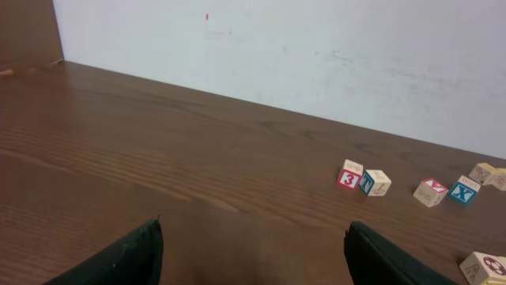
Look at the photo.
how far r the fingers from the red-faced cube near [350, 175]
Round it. The red-faced cube near [350, 175] is 33 cm away.
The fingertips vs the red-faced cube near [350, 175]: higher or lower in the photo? In the photo, the fingertips appear lower than the red-faced cube near [350, 175].
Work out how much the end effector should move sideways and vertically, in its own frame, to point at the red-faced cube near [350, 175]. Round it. Move 15 cm right and 14 cm down.
